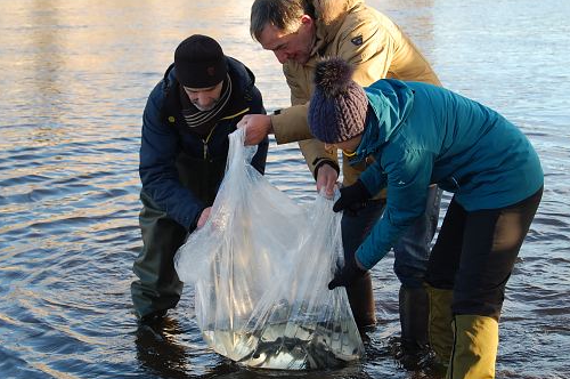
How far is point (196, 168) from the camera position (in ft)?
16.2

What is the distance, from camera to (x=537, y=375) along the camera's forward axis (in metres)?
4.53

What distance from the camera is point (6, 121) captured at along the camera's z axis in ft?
33.5

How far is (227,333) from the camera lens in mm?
4607

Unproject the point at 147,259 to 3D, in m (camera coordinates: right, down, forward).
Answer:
(-0.72, 0.37, 5.10)

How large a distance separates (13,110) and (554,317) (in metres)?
7.32

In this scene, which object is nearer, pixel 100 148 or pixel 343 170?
pixel 343 170

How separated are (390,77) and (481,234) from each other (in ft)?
3.36

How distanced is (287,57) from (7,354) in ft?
6.90

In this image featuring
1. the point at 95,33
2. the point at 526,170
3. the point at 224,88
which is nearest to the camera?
the point at 526,170

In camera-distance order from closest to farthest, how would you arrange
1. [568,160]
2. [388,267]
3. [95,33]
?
[388,267] → [568,160] → [95,33]

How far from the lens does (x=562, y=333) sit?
196 inches

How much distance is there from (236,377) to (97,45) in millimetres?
12103

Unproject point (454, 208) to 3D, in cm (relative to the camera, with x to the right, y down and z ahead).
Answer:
(70, 8, 401)

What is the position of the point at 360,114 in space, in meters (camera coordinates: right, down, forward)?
(0.27, -0.26, 3.43)

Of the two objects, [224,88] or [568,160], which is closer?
[224,88]

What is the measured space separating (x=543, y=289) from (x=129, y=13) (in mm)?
16465

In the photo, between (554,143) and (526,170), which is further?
(554,143)

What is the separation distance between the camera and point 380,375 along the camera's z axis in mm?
4678

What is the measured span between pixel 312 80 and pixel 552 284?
265 centimetres

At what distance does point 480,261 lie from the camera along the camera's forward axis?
376 cm

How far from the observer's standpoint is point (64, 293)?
578 cm

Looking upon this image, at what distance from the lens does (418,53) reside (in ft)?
14.9
